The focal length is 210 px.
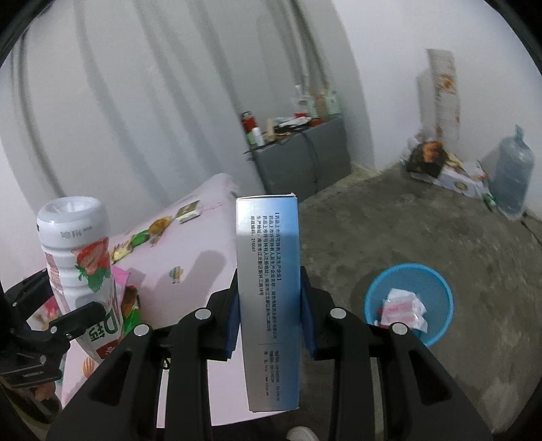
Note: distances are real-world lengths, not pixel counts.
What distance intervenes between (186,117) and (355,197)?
101.1cm

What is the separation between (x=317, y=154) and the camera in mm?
1112

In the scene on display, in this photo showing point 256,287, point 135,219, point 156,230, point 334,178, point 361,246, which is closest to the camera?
point 256,287

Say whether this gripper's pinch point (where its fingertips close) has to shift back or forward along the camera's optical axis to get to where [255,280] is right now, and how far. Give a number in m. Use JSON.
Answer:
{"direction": "back", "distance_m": 0.029}

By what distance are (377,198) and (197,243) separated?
974 mm

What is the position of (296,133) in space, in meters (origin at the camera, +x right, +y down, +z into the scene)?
(0.136, -0.478, 1.025)

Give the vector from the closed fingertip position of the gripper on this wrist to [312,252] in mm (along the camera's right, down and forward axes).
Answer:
(188, 91, 803)

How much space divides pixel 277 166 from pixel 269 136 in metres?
0.186

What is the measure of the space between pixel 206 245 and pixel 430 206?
3.471ft

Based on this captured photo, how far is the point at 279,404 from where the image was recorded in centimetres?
9.1

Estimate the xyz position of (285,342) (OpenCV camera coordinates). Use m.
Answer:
(0.008, 0.062, 0.097)

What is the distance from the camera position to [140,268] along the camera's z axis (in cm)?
46.6

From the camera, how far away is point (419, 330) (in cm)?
45.0

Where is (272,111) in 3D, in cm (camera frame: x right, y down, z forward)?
(1.1, -70.0, 116.3)

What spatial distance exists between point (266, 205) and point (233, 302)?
50 mm

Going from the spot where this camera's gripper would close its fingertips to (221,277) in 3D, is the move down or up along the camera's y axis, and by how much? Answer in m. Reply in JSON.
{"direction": "down", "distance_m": 0.056}

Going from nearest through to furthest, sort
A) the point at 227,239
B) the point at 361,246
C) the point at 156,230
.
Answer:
the point at 227,239 < the point at 156,230 < the point at 361,246

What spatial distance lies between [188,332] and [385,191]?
1.224 metres

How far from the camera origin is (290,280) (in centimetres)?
10.1

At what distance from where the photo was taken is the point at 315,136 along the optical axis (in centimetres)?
105.5

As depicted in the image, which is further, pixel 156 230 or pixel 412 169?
pixel 412 169

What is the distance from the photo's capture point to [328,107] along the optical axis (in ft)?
3.381

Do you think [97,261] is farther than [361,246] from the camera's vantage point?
No

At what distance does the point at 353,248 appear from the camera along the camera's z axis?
2.841 ft

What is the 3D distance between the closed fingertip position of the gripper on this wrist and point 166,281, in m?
0.351

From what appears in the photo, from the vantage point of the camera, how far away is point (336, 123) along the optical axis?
1.066m

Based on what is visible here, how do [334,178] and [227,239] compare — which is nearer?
[227,239]
